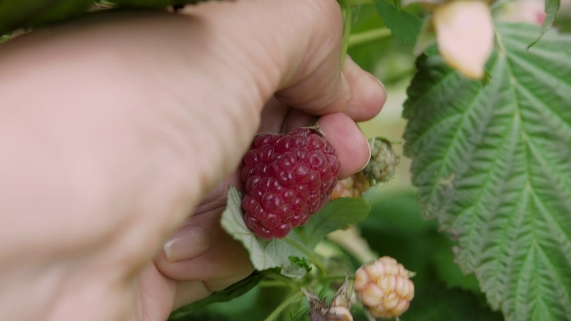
Measured from the camera, the unripe raspberry at pixel [384, 288] is 199 millimeters away.
In this photo, of the red raspberry at pixel [287, 180] and the point at [39, 174], the one closer to the camera is the point at [39, 174].
Subtracting the depth of the point at [73, 144] from that of the point at [446, 125] gives 89 millimeters.
The point at [545, 186] is at a depth of 225 millimeters.
The segment joining the unripe raspberry at pixel [384, 288] and the red raspberry at pixel [287, 180] has a length of 39 millimeters.
The point at [39, 174] and the point at [73, 144] sit about 8 millimeters from each other.
